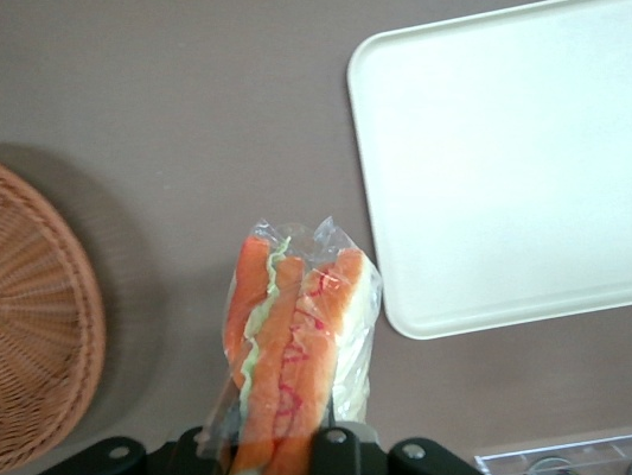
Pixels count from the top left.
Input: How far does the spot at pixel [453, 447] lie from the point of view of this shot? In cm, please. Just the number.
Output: 44.2
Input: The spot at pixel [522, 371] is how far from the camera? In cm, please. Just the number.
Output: 42.9
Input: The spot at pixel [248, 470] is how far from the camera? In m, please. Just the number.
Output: 0.108
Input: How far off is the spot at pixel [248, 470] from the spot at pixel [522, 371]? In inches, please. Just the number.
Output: 15.4
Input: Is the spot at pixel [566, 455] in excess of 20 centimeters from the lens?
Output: Yep
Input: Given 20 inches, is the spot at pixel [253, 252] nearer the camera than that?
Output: Yep
